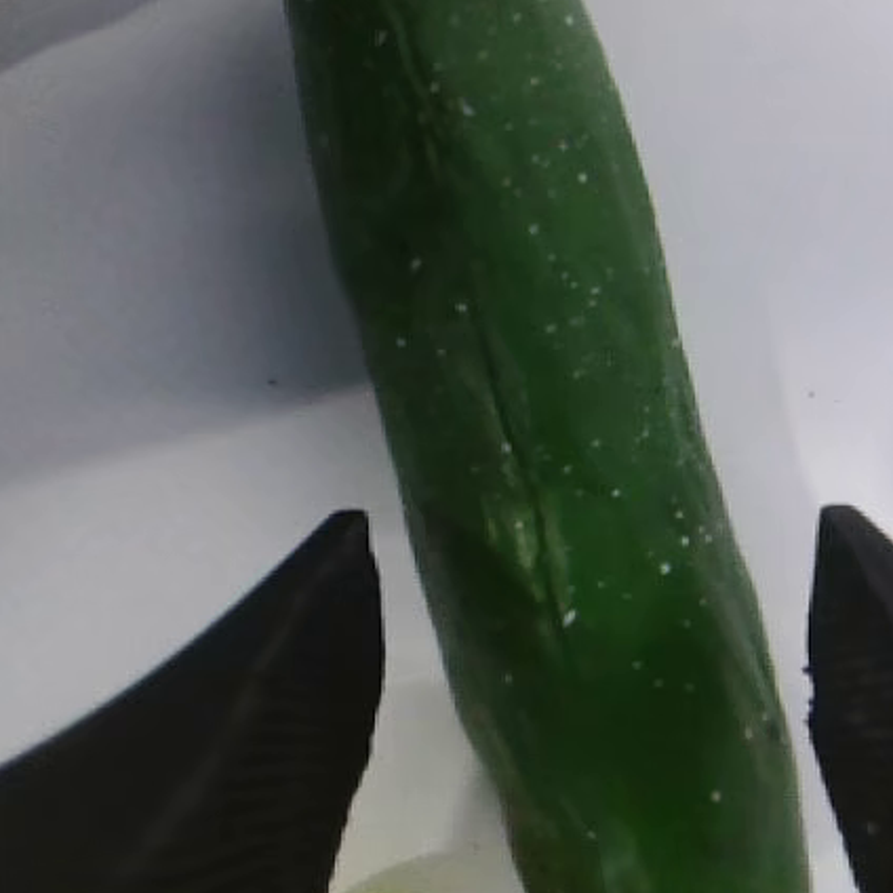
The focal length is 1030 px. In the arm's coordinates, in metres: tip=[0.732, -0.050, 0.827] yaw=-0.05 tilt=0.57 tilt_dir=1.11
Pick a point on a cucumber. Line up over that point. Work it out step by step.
Cucumber: at (527, 420)
Going straight down, the gripper lands at: (593, 578)
Offset right in the picture ≈ -0.010 m
Offset up in the picture ≈ 0.019 m
Picture right, in the arm's axes = (cos(yaw), sin(yaw)) = (cos(-0.05), sin(-0.05)) = (0.999, -0.050)
Picture up, in the arm's axes = (-sin(yaw), cos(yaw)) = (0.050, 0.999)
Move = offset right · picture right + offset up · picture up = -0.010 · (0.999, -0.050) + 0.019 · (0.050, 0.999) = (-0.009, 0.019) m
New position = tip + move = (0.732, -0.050) + (-0.009, 0.019) = (0.723, -0.031) m
Length of the move = √((-0.009)² + 0.019²) = 0.021 m
Lined up before the move (within 0.02 m)? 0.021 ≥ 0.02, so no
